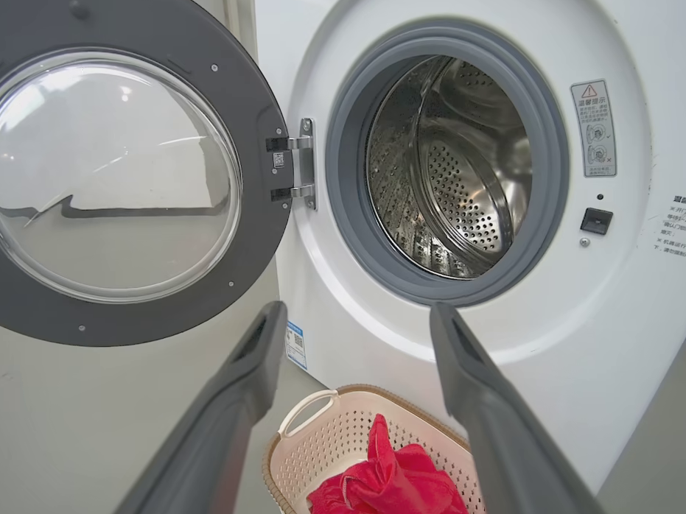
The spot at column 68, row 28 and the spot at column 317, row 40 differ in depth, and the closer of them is the spot at column 68, row 28.
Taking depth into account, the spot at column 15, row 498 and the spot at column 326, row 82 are 756 mm apart.
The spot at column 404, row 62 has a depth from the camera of 405 mm.
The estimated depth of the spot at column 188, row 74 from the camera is 418 mm.
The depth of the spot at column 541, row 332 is 385 mm.
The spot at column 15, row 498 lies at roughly 509 mm from the camera.
